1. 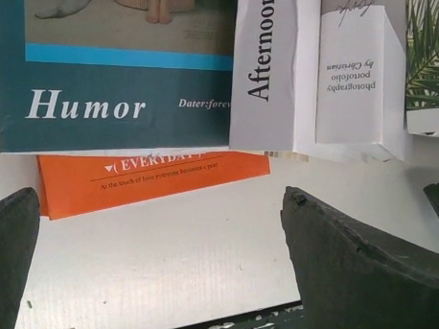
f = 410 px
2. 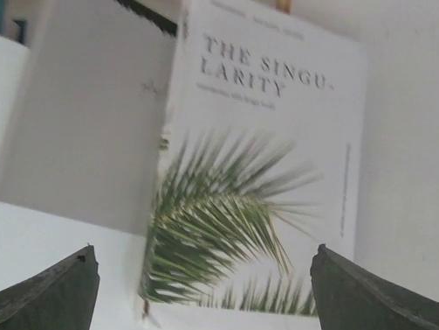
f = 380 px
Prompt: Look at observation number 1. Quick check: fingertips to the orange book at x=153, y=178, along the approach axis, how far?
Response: Approximately 9.3 centimetres.

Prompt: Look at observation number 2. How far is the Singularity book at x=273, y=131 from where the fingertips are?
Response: Approximately 18.7 centimetres.

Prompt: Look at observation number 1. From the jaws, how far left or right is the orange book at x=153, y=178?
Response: 0.6 centimetres left.

